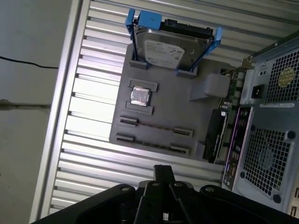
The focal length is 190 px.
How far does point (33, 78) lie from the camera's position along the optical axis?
1.158 metres

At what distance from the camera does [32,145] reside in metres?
1.160

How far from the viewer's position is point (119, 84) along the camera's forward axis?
375 millimetres

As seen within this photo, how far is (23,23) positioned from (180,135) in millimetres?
1332

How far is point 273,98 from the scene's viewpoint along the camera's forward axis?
29.3cm

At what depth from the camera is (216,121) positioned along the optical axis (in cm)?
31.1

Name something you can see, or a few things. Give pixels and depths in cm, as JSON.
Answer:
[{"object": "grey tray", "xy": [187, 116], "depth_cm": 37.1}]

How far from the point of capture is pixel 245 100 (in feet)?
1.202

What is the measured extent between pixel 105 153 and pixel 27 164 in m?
1.071

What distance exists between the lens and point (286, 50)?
0.285 m

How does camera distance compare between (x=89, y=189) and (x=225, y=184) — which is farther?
(x=89, y=189)

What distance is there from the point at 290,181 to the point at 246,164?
92 mm

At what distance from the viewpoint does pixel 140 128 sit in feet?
1.212

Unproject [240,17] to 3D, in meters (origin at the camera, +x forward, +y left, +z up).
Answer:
(0.377, -0.187, 0.200)

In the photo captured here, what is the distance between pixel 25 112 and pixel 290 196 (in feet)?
4.406

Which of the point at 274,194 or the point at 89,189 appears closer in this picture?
the point at 274,194

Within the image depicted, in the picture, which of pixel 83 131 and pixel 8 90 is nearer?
pixel 83 131

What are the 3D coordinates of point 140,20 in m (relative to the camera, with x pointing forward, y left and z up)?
(0.216, 0.011, 0.111)
